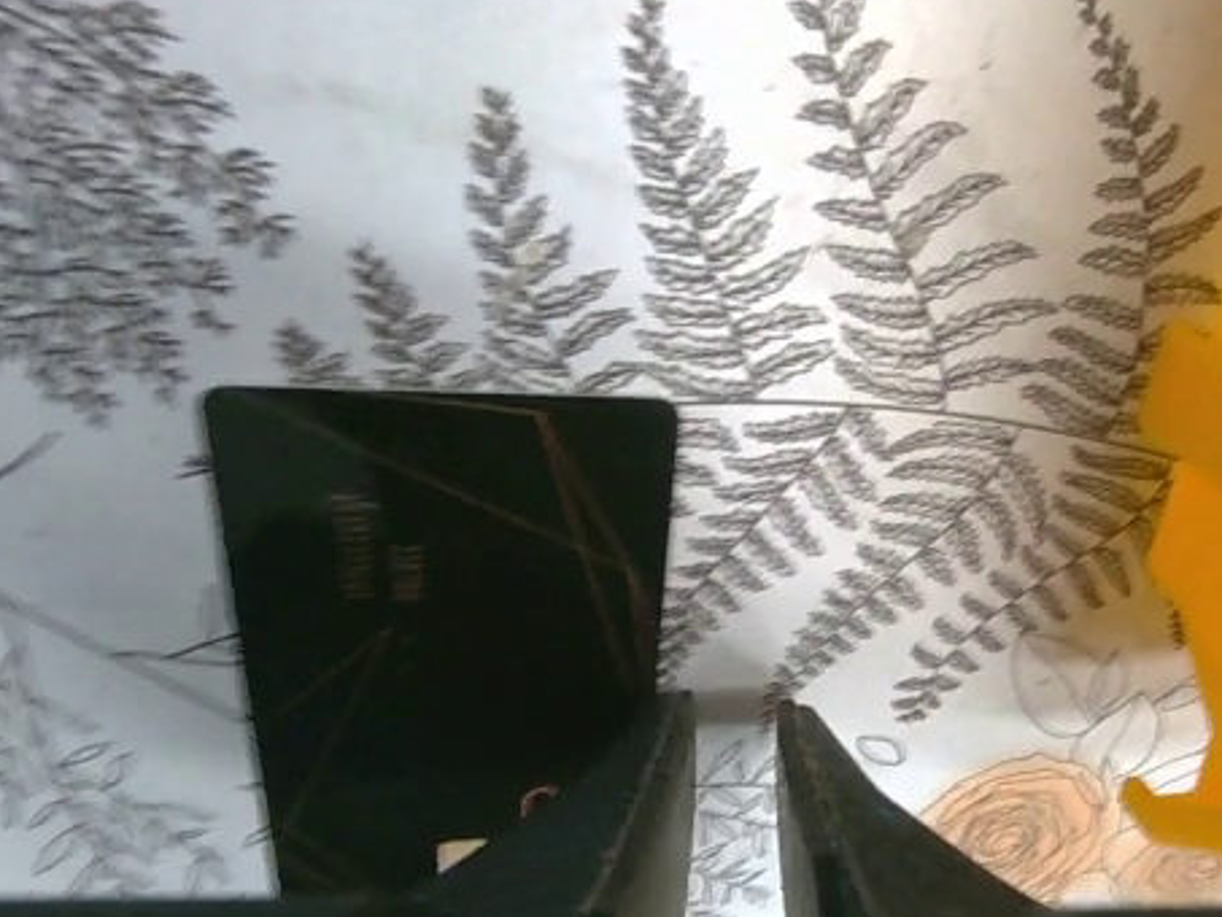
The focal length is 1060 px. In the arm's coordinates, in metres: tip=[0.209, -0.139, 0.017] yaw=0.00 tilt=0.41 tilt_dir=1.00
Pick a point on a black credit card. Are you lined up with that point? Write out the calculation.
Black credit card: at (449, 559)
Spot straight below the gripper: (723, 706)
Offset right in the image ≈ -0.035 m
Offset up in the image ≈ 0.028 m
Image right, in the arm's axes = (cos(yaw), sin(yaw)) = (cos(0.00), sin(0.00)) = (1.000, 0.000)
Image up, in the arm's axes = (-sin(yaw), cos(yaw)) = (0.000, 1.000)
Move = offset right * image right + offset up * image up = -0.035 * (1.000, 0.000) + 0.028 * (0.000, 1.000) = (-0.035, 0.028) m
New position = tip + move = (0.209, -0.139) + (-0.035, 0.028) = (0.174, -0.111) m
Distance to move = sqrt((-0.035)^2 + 0.028^2) = 0.045 m
Lined up (within 0.02 m)? 0.045 >= 0.02, so no
